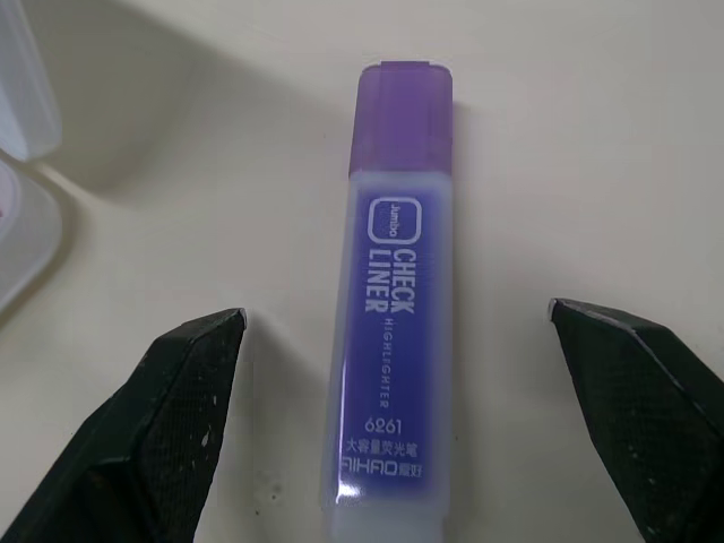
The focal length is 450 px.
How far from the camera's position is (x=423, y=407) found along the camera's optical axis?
85 mm

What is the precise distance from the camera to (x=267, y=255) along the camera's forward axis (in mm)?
118

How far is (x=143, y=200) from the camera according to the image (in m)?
0.13

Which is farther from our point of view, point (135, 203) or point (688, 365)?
point (135, 203)

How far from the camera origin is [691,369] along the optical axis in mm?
64

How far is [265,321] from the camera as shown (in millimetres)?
111

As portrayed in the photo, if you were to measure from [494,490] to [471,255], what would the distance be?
5.5cm

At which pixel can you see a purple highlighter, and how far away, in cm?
(390, 339), 8.9 cm

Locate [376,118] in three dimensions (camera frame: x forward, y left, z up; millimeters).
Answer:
(111, -5, 38)

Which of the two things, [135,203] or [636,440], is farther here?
[135,203]

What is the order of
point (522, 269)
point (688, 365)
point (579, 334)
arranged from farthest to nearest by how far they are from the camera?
point (522, 269), point (579, 334), point (688, 365)

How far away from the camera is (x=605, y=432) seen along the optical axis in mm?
78

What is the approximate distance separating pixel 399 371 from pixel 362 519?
1.08 inches

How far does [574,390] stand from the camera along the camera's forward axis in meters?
0.10

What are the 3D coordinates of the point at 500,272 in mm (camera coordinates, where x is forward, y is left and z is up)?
(112, -36, 0)

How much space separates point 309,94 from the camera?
0.454ft

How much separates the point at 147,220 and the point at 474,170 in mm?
93
